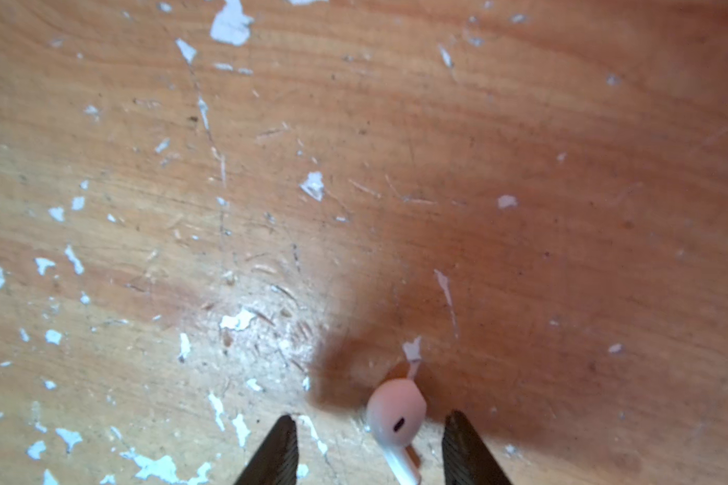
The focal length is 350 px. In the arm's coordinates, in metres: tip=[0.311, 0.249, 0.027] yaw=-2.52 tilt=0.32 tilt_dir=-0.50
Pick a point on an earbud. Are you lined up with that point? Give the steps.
Earbud: pixel (395, 407)
Where the gripper would land: (369, 422)
Gap right in the image ≈ 0.007 m
Gap up in the image ≈ 0.005 m
Image right, in the arm's axes = (cos(yaw), sin(yaw)) = (cos(-2.52), sin(-2.52)) = (-0.813, -0.582)
Image up, in the arm's axes = (-sin(yaw), cos(yaw)) = (0.582, -0.813)
Move = gap right * image right + gap up * image up = 0.007 * (-0.813, -0.582) + 0.005 * (0.582, -0.813) = (-0.003, -0.008) m
New position = tip + move = (0.311, 0.249) + (-0.003, -0.008) = (0.308, 0.241) m
Length of the move = sqrt((-0.003)^2 + (-0.008)^2) = 0.009 m
Lined up (within 0.02 m)? 0.009 < 0.02, so yes
